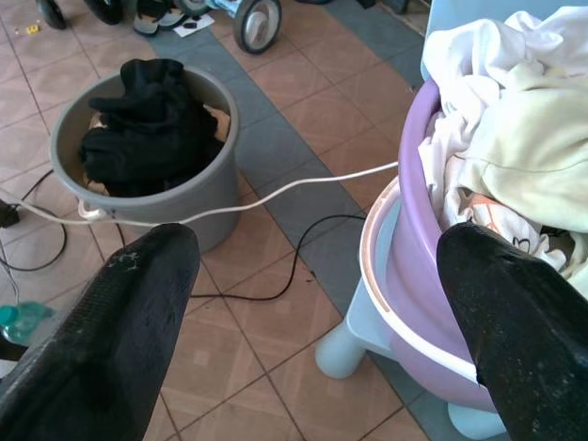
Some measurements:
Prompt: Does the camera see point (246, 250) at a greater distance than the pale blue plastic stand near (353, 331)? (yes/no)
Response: Yes.

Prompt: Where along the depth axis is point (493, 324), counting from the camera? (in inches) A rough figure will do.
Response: Around 3 in.

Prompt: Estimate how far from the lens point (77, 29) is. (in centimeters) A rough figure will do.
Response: Around 122 cm.

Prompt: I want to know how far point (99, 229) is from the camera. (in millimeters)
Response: Around 920 mm.

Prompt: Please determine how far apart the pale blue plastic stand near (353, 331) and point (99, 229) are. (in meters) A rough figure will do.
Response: Around 0.69 m.

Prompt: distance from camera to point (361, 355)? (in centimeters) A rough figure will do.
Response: Around 69 cm.

